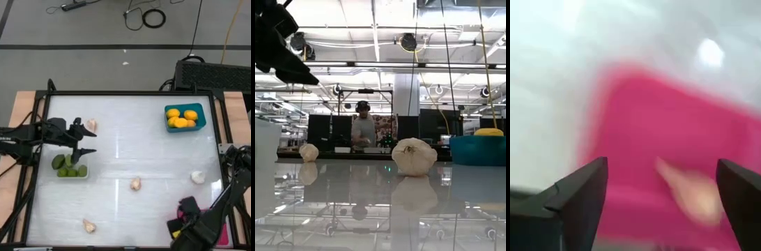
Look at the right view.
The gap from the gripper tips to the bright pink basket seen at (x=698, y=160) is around 142 millimeters.
